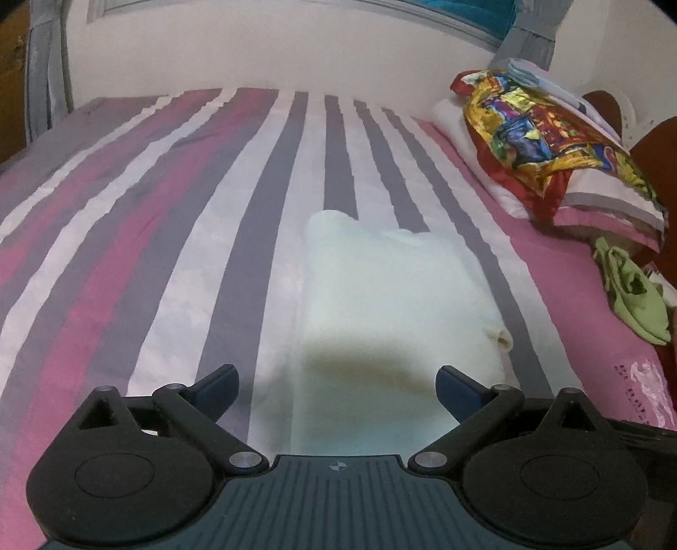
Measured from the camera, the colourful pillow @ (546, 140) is 477 millimetres away.
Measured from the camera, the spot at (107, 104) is 719 millimetres away.
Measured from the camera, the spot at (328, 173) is 508 millimetres away.
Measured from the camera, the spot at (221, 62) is 831 millimetres away.
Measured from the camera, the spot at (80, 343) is 211 millimetres away.
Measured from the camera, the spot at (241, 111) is 717 millimetres away.
